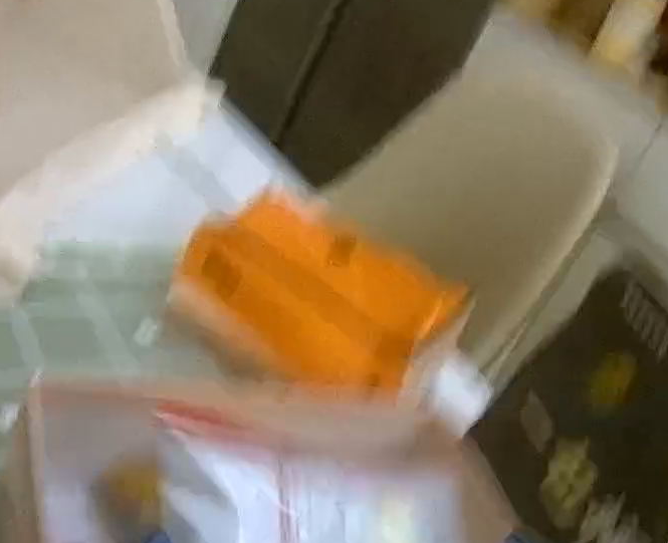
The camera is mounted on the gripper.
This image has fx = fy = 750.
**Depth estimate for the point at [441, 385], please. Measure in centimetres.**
48

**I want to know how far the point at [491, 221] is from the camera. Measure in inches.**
46

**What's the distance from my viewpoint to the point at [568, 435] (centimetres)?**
37

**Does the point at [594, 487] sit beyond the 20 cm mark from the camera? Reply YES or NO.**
YES

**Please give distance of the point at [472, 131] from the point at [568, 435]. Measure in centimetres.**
92

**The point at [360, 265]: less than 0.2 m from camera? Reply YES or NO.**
NO

